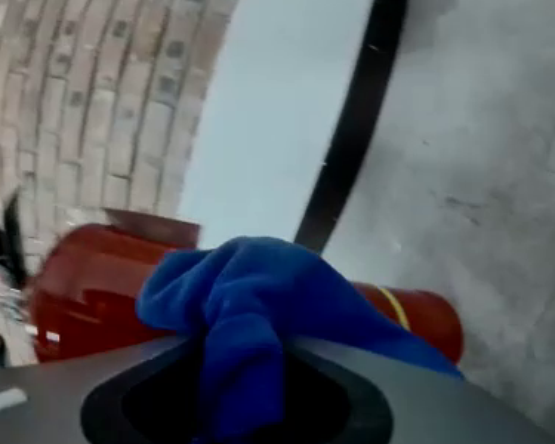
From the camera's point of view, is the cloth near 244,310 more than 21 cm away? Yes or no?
no
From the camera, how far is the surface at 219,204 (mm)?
Maybe 441 mm.
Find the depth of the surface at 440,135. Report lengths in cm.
29.4 cm from the camera.
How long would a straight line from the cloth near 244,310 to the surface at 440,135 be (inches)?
About 14.6 in, straight-line.
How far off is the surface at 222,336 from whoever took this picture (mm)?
77 mm or so.
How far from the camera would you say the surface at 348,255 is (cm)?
44.3 cm or so.
